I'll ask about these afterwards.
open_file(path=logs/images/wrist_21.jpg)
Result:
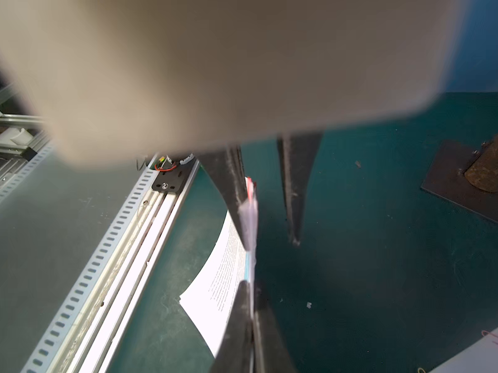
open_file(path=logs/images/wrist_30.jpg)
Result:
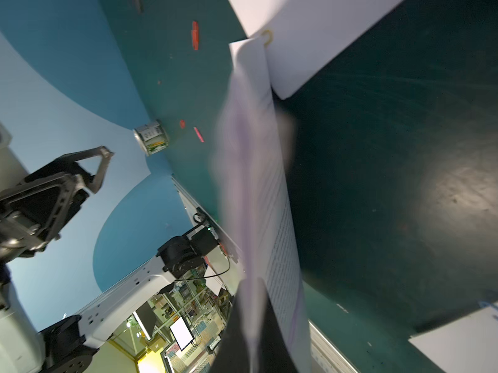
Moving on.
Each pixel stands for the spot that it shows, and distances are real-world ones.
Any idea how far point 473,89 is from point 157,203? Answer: 86.3 cm.
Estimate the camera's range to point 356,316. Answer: 24.4 cm.
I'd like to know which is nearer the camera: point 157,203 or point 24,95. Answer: Point 24,95.
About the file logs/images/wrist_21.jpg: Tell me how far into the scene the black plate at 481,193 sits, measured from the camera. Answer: 36.9 cm.
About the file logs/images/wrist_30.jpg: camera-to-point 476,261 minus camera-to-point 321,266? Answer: -13.2 cm.
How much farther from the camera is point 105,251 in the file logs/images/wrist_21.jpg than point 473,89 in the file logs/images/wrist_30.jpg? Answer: 32.5 cm.
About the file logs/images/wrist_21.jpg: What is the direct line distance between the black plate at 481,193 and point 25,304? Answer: 81.5 cm.
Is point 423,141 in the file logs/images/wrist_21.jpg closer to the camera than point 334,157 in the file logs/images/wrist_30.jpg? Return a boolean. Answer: False
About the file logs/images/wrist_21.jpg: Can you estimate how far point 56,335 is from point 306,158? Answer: 47.7 cm.
